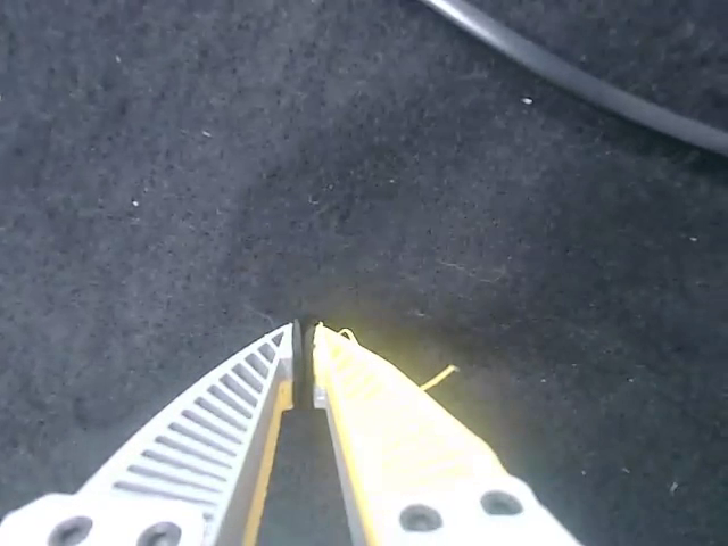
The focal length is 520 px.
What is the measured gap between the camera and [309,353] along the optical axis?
0.394 feet

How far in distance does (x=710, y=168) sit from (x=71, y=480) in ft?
0.53

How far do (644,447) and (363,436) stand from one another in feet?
0.24

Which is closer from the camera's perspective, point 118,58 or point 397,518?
point 397,518

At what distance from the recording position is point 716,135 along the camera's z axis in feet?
0.35

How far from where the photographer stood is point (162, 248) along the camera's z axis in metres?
0.12

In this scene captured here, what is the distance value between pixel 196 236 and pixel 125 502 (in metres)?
0.06

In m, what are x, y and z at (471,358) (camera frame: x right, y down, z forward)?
(0.027, 0.021, 0.117)

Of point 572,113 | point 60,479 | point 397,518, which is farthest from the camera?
point 60,479

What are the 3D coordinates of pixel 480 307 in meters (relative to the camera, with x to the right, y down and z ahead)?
(0.029, 0.010, 0.115)

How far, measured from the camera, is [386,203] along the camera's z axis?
0.370 feet

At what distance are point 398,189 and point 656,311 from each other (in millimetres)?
62

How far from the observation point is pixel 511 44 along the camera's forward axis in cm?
10.5

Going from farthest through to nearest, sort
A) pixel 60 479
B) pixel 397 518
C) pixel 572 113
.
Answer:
pixel 60 479, pixel 572 113, pixel 397 518

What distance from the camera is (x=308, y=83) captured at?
0.359ft

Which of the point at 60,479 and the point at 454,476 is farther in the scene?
the point at 60,479

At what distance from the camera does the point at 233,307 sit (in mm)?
118

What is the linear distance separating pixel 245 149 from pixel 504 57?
5.7 cm

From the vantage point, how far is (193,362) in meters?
0.12

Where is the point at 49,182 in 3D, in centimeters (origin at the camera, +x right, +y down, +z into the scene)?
(-6.7, -1.8, 11.6)

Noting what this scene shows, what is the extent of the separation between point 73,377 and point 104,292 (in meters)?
0.02

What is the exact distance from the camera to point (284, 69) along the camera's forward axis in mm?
109

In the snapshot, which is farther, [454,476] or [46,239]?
[46,239]
